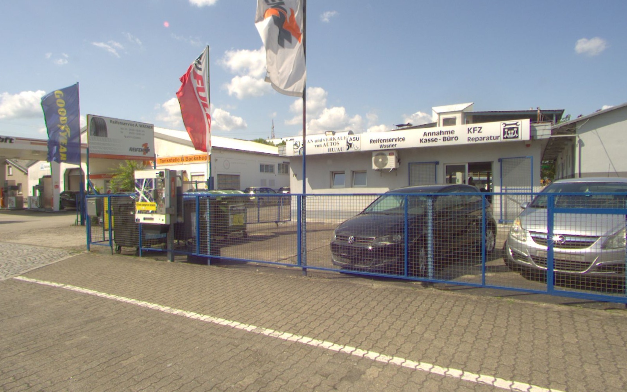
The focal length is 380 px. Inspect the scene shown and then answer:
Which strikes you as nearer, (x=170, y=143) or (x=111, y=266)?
(x=111, y=266)

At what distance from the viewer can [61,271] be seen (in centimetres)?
680

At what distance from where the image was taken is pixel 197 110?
11.9 meters

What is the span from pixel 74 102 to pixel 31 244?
28.3 ft

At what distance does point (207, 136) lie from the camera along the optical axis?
12.1 meters

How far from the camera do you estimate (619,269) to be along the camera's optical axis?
4619mm

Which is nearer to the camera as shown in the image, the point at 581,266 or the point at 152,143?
the point at 581,266

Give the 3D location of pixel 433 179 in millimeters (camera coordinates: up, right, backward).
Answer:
(595, 4364, -14240)

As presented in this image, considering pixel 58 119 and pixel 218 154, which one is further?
pixel 218 154

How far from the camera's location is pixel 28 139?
2527 cm

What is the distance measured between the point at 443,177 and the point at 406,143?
1.80 metres

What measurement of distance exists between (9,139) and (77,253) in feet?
71.5

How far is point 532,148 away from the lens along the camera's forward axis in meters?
12.7

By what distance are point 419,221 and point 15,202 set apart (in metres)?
35.4

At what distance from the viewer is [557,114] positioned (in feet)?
230

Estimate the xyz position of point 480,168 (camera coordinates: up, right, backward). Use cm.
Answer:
(139, 886, -2078)

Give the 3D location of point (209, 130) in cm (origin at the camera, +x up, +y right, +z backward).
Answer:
(207, -339, -1240)

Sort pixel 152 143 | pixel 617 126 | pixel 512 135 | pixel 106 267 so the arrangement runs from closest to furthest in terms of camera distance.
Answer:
pixel 106 267 < pixel 152 143 < pixel 512 135 < pixel 617 126

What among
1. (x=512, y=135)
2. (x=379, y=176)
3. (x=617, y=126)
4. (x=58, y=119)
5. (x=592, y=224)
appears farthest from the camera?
(x=617, y=126)

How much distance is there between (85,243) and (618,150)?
106 ft

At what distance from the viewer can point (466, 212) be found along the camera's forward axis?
16.2ft

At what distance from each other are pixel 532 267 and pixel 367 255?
227cm

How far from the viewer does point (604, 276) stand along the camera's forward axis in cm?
422
